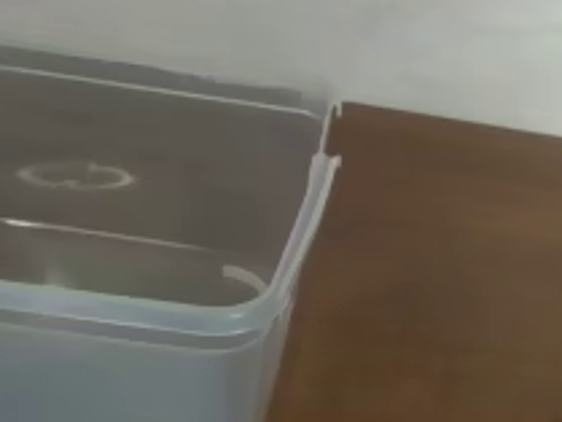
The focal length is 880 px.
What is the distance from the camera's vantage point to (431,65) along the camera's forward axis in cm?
60.2

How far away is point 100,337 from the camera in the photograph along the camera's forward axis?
0.248 metres

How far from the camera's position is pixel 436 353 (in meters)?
0.391

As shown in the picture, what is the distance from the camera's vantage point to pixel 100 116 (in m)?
0.416

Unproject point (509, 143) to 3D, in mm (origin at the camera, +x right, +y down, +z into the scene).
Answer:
(157, -46, 586)

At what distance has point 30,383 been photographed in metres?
0.268

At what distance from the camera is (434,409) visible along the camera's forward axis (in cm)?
35.9

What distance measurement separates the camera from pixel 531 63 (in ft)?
1.914

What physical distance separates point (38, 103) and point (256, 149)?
0.104m

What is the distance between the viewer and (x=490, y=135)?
596 millimetres

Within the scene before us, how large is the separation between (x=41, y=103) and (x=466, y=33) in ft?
0.972

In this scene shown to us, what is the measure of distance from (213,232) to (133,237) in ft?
0.139

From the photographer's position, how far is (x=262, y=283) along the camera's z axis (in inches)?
16.76

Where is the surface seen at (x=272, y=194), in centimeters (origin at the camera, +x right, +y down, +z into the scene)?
(-0.3, -0.8, 41.3)

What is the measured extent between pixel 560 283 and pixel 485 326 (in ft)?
0.207

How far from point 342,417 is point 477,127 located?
0.310 m

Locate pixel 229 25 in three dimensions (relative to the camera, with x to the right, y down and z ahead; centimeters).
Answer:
(-3.4, -13.1, 62.5)

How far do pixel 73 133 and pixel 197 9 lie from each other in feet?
0.762
